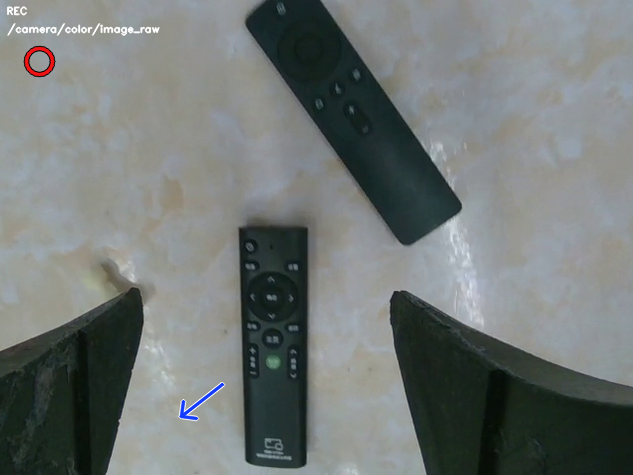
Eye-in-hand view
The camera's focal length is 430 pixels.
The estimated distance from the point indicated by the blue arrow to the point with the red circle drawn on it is 23.9cm.
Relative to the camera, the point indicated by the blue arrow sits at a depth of 27.6cm.
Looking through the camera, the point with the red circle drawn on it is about 23.9cm away.
